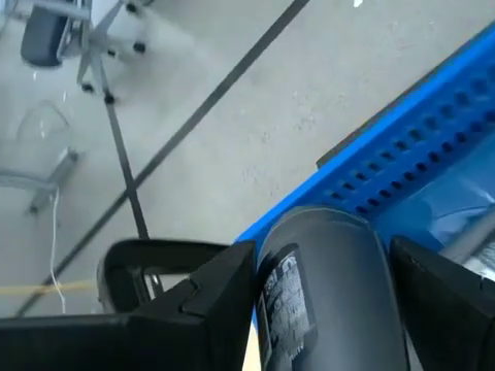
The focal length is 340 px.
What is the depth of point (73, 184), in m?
2.220
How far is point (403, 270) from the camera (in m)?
0.094
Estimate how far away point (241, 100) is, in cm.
144.5
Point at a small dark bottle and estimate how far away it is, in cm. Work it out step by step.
Location: (320, 278)
Edge pixels: (261, 288), (393, 288)
Apparent span = 393 - 261 = 132 px
Real span ~ 3.5 cm
Distance = focal length * real span / apparent span = 340 * 3.5 / 132 = 9.0 cm
